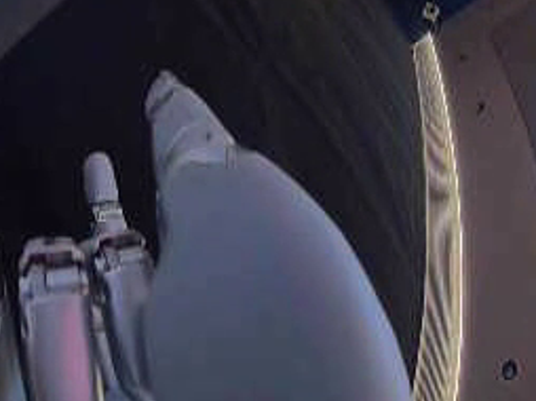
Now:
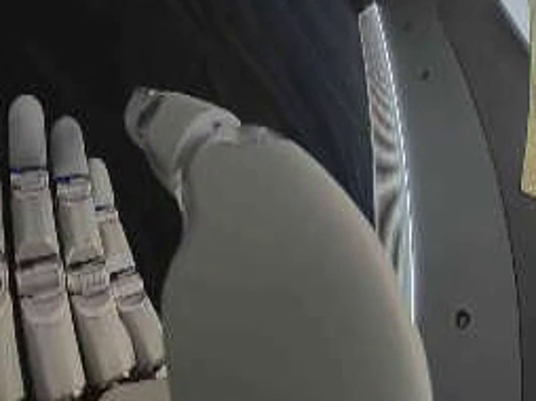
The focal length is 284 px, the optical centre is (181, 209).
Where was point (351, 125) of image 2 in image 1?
[404, 161]
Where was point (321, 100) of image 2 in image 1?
[374, 134]
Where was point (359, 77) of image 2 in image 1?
[414, 110]
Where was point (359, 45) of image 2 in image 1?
[414, 77]
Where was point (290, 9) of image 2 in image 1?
[344, 41]
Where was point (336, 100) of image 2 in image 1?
[390, 134]
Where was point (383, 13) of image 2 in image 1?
[437, 44]
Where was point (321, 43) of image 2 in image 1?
[375, 75]
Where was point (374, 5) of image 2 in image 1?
[429, 35]
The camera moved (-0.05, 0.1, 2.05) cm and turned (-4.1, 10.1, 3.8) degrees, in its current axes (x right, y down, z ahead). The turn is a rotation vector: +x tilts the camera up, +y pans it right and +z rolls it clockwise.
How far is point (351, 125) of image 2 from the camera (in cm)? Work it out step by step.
Match in image 1: (404, 161)
Lens distortion: too large to triangulate
Estimated depth ≈ 159.2 cm
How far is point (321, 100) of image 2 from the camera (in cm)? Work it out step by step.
Match in image 1: (374, 134)
Lens distortion: too large to triangulate
Estimated depth ≈ 134.8 cm
